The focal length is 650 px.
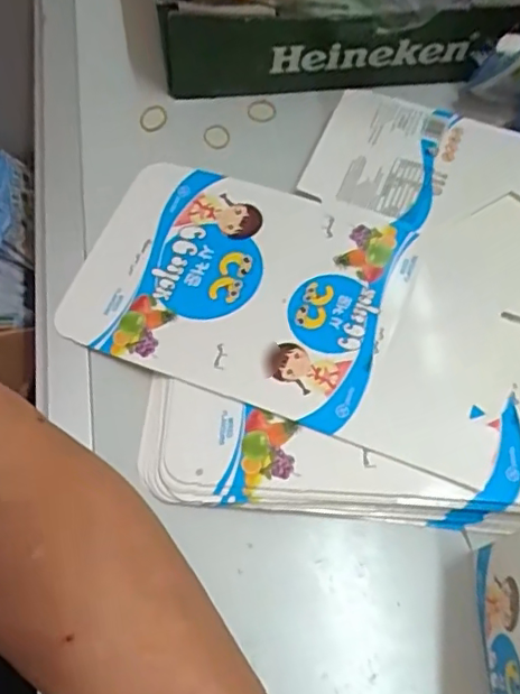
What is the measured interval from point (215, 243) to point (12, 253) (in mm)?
625

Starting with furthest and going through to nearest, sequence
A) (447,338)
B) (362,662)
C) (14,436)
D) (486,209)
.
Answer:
(486,209) > (447,338) > (362,662) > (14,436)

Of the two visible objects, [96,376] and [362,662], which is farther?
[96,376]

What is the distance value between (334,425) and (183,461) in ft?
0.270

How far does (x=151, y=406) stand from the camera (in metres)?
0.360

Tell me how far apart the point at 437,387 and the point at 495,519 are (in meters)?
0.076

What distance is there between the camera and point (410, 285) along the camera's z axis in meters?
0.378

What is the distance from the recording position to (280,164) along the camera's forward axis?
1.434ft

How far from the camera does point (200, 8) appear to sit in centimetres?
39.3

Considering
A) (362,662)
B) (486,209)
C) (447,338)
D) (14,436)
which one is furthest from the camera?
(486,209)

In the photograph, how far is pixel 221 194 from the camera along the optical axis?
411mm

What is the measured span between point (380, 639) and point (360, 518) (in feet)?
0.197

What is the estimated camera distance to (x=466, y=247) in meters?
0.388

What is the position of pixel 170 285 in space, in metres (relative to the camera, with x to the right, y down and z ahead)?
(-0.053, -0.036, 0.387)

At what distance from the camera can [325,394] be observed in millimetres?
349

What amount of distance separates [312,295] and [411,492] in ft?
0.401

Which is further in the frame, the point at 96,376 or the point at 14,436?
the point at 96,376

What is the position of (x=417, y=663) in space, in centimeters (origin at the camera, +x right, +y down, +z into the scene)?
(7.8, 15.7, 31.9)

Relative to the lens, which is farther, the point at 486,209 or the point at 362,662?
the point at 486,209

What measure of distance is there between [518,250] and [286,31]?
0.664 ft

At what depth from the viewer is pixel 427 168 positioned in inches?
16.40

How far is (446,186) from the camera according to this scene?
1.335 ft

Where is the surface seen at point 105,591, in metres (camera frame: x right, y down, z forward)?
(-0.063, 0.099, 0.258)
